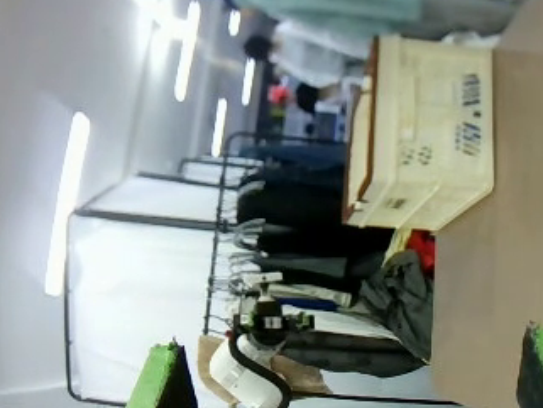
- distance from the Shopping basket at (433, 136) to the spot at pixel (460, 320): 1 ft.
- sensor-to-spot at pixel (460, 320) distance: 3 ft.
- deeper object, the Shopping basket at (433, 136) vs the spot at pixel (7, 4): The spot at pixel (7, 4).
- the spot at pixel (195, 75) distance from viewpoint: 13 ft.
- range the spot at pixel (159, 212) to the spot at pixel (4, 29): 3 ft.
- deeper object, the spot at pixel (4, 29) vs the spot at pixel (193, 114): The spot at pixel (193, 114).
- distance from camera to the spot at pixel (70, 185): 9 ft.
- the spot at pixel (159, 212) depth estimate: 8 ft.
